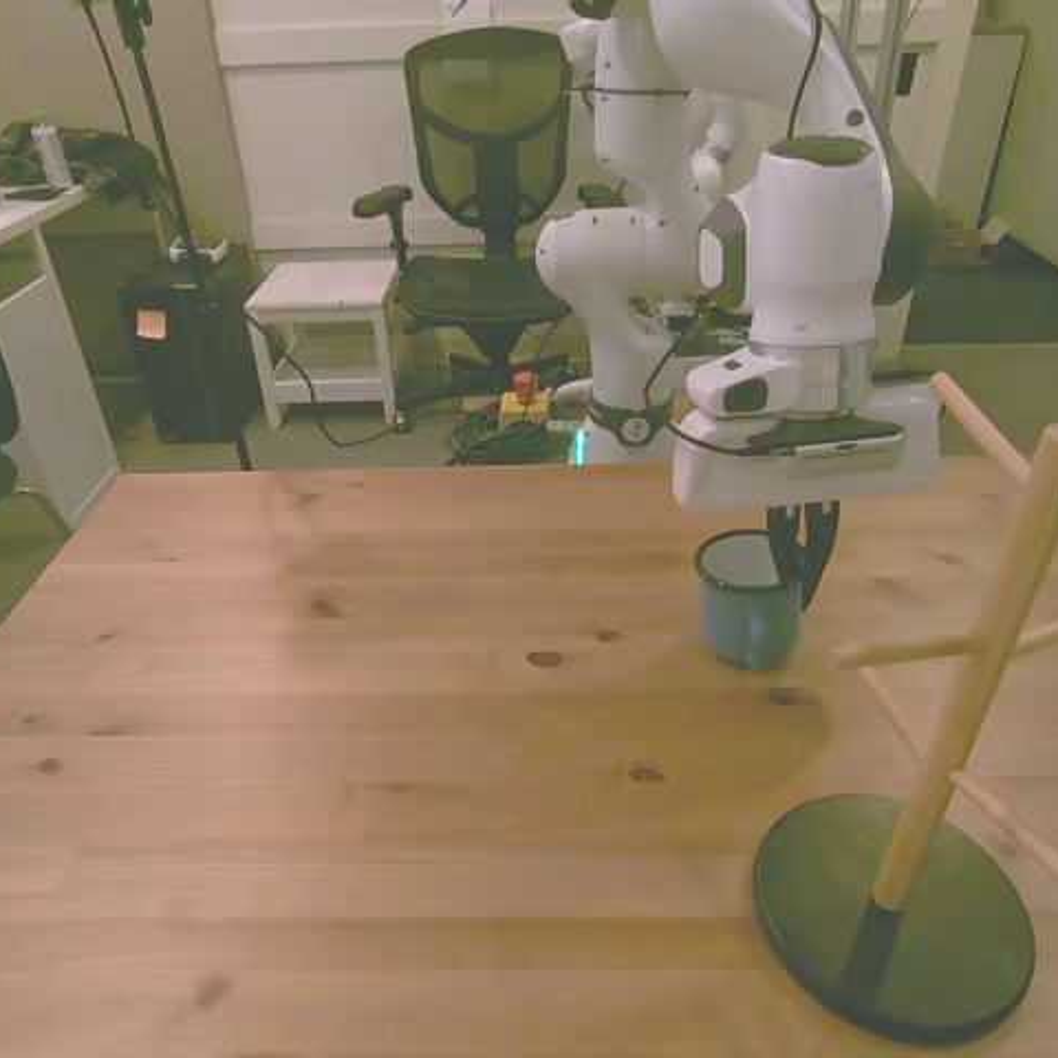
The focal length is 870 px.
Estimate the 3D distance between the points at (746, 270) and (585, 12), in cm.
41.4
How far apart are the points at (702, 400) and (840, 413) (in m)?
0.10
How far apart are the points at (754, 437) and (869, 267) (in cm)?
13.6
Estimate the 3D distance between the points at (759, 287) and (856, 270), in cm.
6.4
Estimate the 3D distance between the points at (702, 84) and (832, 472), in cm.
36.6
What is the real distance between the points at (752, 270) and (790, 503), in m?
0.18
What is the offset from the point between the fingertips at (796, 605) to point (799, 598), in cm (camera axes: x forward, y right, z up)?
-1.5, -0.3, 0.7
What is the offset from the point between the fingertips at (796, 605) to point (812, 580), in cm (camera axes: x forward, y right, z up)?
-2.0, 0.6, 2.1
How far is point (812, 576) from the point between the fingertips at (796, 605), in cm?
3.3
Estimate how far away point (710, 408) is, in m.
0.61
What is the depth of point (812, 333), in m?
0.59
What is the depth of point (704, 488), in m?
0.65
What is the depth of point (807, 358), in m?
0.59
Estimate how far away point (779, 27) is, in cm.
69.8
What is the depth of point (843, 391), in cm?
60.2
